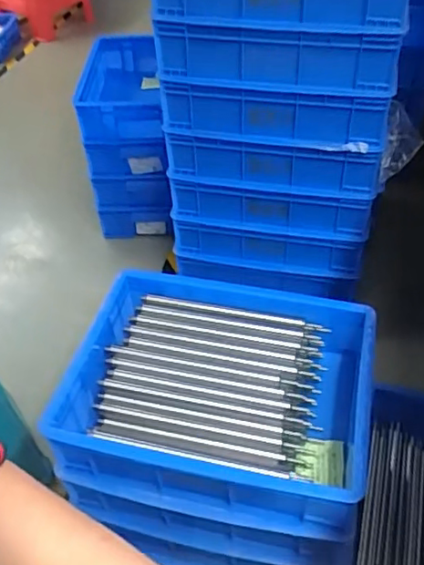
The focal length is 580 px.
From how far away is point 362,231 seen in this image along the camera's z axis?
42.89 inches

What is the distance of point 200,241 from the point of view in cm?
121.7

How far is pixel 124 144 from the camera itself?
1.382 m

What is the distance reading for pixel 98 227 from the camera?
5.269 feet

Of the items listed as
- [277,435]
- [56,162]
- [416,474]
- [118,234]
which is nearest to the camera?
[277,435]

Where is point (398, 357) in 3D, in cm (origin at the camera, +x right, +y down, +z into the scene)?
(42.5, 17.1, 132.2)

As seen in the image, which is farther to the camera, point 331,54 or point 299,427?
point 331,54

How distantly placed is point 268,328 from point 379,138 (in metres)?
0.368

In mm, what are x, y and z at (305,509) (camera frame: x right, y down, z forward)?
(117, 281, 732)

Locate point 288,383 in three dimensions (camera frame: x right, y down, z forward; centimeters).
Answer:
(10.6, 13.8, 80.4)

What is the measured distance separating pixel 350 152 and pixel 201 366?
1.461 ft

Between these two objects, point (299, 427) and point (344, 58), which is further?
point (344, 58)

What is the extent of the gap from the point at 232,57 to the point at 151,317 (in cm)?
43.3

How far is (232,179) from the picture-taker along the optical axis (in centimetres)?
108.3

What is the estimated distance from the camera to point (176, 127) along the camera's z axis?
3.424ft

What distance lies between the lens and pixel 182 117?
1021 mm

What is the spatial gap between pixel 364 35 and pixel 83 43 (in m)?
2.174

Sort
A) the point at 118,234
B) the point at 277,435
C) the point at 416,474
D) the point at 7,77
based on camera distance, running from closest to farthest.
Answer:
the point at 277,435 → the point at 416,474 → the point at 118,234 → the point at 7,77

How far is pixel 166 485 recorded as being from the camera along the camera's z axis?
29.61 inches

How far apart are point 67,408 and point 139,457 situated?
140 mm

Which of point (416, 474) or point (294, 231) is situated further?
point (294, 231)

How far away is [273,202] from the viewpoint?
3.592 feet

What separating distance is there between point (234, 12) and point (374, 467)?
771 mm
